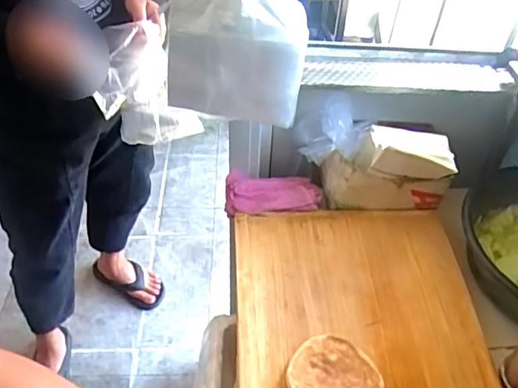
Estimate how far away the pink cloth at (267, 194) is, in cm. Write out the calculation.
Edge pixels: (225, 198), (322, 189)
True size ≈ 16.0 cm
Apparent size = √((322 − 225)² + (198 − 189)²) = 97 px
Focal length ≈ 530 px
Depth = focal length × true size ÷ apparent size = 530 × 16.0 ÷ 97 = 87.4 cm
